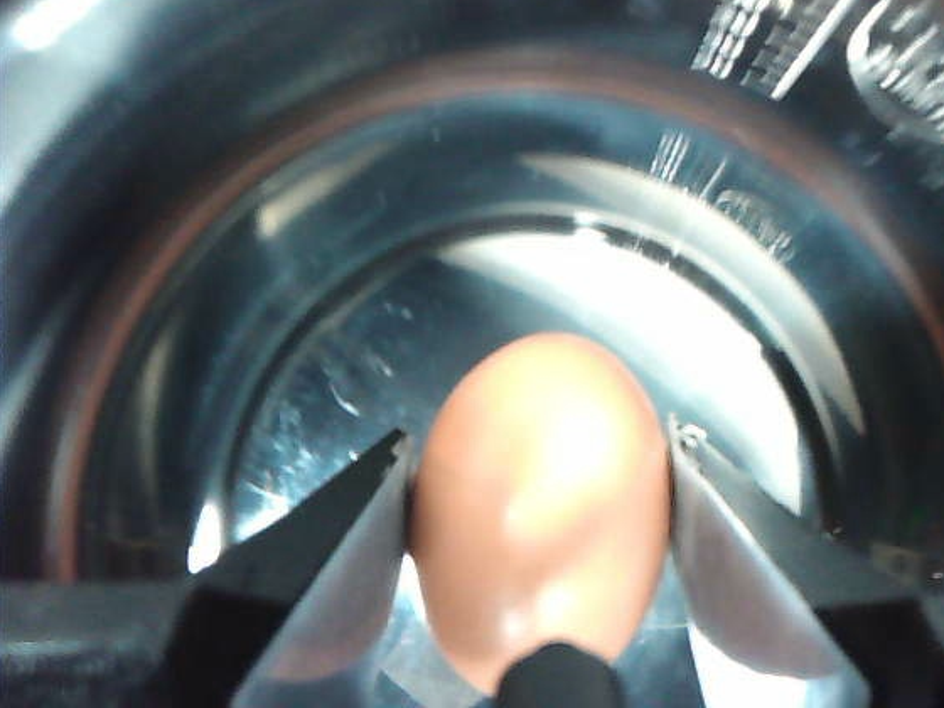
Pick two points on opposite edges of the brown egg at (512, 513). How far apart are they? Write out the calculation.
Real span ≈ 4.1 cm
Edges: (410, 542), (668, 470)
Apparent span = sqrt((668 - 410)^2 + (542 - 470)^2) = 268 px
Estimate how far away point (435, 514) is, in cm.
11.0
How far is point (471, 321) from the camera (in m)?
0.18
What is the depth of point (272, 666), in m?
0.07
